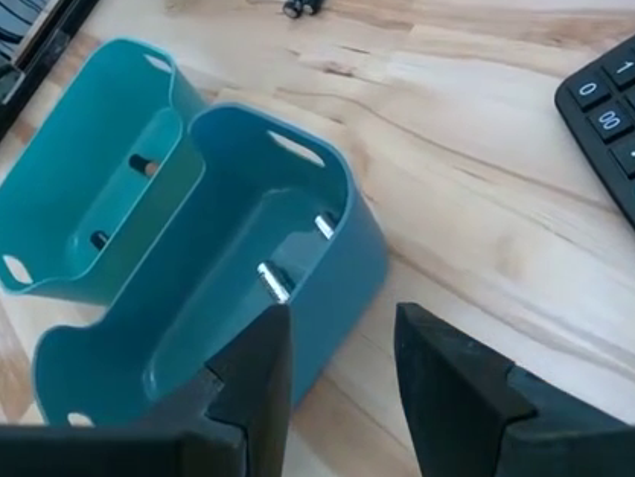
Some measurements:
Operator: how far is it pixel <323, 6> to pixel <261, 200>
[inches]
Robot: 7.1 in
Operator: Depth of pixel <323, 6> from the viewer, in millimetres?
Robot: 407 mm
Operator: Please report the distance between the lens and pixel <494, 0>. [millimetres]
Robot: 320 mm
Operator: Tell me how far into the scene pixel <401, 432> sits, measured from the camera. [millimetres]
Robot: 243 mm
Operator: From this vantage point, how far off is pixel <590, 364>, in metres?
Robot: 0.216 m
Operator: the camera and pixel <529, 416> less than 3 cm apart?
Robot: no
